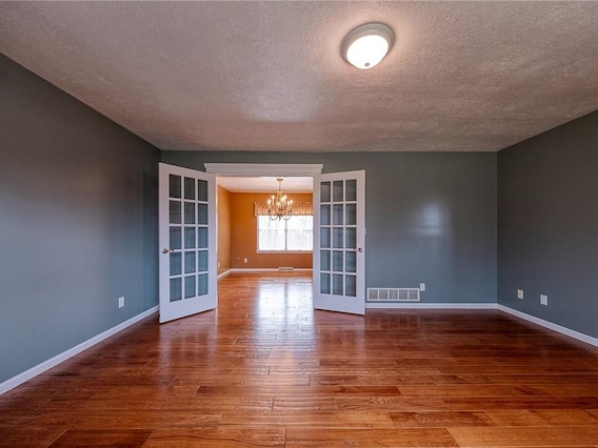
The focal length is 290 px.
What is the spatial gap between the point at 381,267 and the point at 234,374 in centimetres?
277

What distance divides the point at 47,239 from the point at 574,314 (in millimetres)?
5219

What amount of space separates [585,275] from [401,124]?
252 centimetres

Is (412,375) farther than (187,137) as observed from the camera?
No

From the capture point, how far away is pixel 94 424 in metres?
1.83

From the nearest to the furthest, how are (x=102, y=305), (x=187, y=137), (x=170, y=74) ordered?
(x=170, y=74) < (x=102, y=305) < (x=187, y=137)

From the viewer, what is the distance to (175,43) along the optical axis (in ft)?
6.26

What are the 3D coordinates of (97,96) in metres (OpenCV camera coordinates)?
(-1.83, -1.16, 2.71)

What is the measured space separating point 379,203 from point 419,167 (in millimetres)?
823

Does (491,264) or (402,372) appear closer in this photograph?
(402,372)

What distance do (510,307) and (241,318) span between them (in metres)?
3.79

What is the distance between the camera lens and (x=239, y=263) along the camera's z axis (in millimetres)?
8652

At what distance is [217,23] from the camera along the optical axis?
5.64 ft

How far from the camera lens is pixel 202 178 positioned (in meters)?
4.25

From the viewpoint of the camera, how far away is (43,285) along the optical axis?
2458 millimetres

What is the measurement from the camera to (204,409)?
1.95 meters

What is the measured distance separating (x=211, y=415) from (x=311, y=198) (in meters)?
7.07

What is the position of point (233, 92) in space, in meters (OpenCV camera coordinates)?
(-0.56, -1.14, 2.54)

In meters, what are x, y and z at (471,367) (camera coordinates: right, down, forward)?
(1.48, 1.23, 2.46)

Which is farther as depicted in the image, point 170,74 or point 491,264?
point 491,264

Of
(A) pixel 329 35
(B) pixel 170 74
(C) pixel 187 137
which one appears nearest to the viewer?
(A) pixel 329 35

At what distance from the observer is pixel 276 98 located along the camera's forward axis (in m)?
2.65

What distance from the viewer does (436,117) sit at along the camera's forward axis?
10.1 feet
